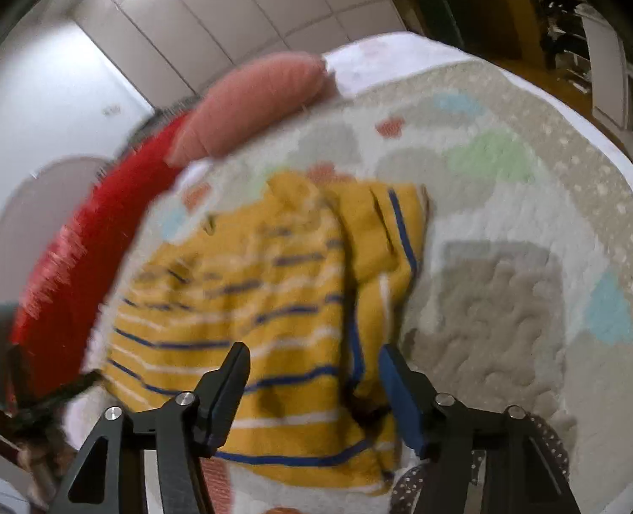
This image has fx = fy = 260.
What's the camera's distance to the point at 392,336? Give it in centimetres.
I'd say 13.8 cm.
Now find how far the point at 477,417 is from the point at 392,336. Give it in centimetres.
About 7.7 cm apart.
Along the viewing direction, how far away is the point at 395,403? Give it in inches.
Looks like 3.3 in.
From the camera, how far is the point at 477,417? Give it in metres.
Maybe 0.062 m.
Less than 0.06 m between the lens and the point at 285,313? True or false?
False.
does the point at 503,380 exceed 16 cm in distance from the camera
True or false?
False.
